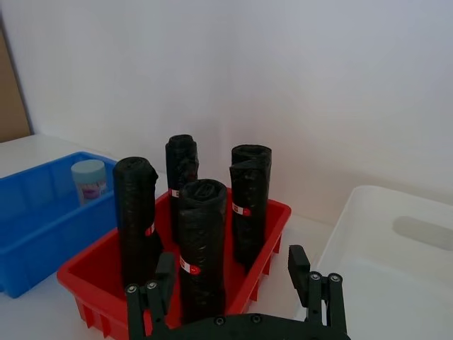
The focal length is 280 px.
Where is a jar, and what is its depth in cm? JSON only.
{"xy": [89, 179], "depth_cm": 43.6}
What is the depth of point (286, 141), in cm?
45.7
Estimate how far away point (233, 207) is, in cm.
34.7
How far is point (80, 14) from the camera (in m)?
0.559
